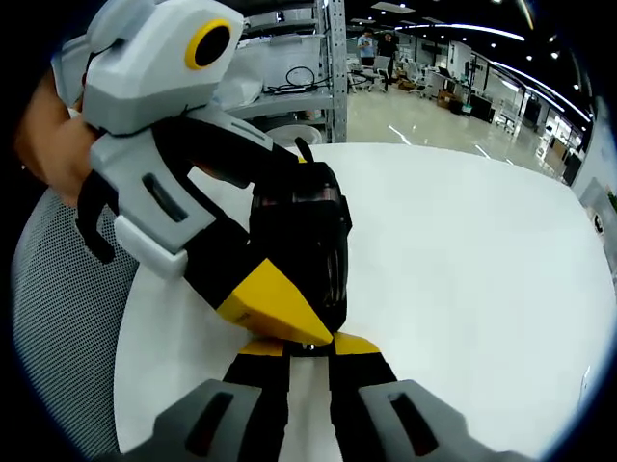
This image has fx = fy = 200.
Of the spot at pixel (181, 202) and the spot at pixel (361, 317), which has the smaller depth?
The nearer one is the spot at pixel (181, 202).

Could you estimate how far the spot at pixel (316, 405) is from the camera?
3.7 inches or so.

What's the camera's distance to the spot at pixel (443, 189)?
It's roughly 8.0 inches from the lens.

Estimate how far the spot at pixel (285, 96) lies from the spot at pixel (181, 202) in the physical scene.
Approximately 31.1 inches.

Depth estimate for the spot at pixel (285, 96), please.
About 25.3 inches.

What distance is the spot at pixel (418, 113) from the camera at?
It's 98.8 inches away.

